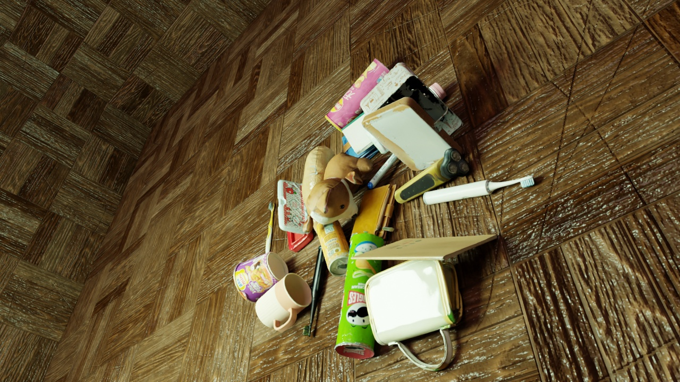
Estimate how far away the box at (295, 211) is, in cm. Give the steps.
Opposite edges: (280, 179), (298, 251)
Actual size across the line of sight ~ 19.2 cm
Size in pixels = sqrt((298 - 280)**2 + (251 - 179)**2) = 74 px
Focal length ~ 490 px
Depth = focal length * actual size / size in pixels = 490 * 19.2 / 74 = 127.1 cm
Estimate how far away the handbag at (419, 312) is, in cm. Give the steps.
Opposite edges: (424, 259), (424, 370)
Actual size across the line of sight ~ 18.4 cm
Size in pixels = 370 - 259 = 111 px
Depth = focal length * actual size / size in pixels = 490 * 18.4 / 111 = 81.2 cm
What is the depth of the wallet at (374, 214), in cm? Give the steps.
Opposite edges: (389, 184), (374, 234)
Actual size across the line of sight ~ 11.3 cm
Size in pixels = sqrt((389 - 374)**2 + (234 - 184)**2) = 52 px
Depth = focal length * actual size / size in pixels = 490 * 11.3 / 52 = 106.5 cm
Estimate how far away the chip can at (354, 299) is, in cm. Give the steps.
Opposite edges: (366, 232), (354, 358)
Actual size across the line of sight ~ 24.1 cm
Size in pixels = sqrt((366 - 354)**2 + (358 - 232)**2) = 127 px
Depth = focal length * actual size / size in pixels = 490 * 24.1 / 127 = 93.0 cm
